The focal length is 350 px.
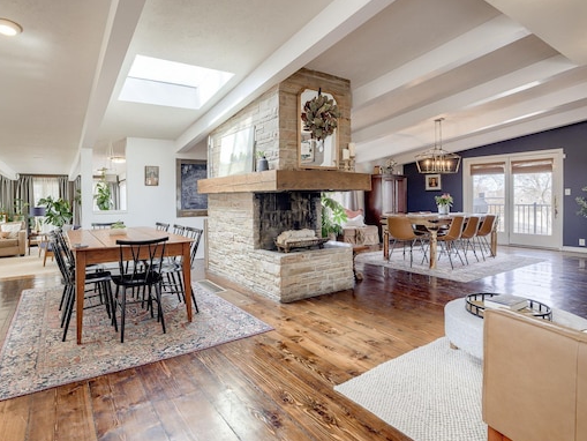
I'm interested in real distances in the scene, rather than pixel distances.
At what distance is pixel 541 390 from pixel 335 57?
3.46 meters

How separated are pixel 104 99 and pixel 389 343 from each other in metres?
3.52

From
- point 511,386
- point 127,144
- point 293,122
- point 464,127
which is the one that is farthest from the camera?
point 464,127

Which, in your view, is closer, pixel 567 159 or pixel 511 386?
pixel 511 386

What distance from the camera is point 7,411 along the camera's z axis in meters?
1.71

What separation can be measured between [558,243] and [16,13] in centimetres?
950

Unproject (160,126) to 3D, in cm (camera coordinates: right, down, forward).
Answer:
(-216, -152, 547)

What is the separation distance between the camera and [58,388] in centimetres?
195

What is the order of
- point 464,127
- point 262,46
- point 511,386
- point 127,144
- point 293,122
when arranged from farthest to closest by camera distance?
point 464,127, point 127,144, point 293,122, point 262,46, point 511,386

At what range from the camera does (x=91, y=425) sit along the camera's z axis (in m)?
1.63

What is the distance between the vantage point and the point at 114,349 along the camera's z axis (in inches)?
98.5

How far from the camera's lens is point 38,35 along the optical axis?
2505 mm

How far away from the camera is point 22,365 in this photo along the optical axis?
2195mm

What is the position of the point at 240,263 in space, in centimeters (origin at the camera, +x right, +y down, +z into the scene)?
(-72, 58, 459)

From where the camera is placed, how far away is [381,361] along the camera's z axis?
7.86ft

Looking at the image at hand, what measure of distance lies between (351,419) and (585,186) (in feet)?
26.3

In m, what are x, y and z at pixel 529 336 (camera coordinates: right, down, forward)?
(0.83, 0.41, 1.31)

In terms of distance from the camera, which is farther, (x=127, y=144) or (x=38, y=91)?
(x=127, y=144)

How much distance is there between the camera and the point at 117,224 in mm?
4348

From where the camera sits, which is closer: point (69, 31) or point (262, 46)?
point (69, 31)

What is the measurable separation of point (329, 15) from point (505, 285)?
3.91 metres

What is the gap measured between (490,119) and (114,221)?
7.46 meters

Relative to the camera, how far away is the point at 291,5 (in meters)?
2.64
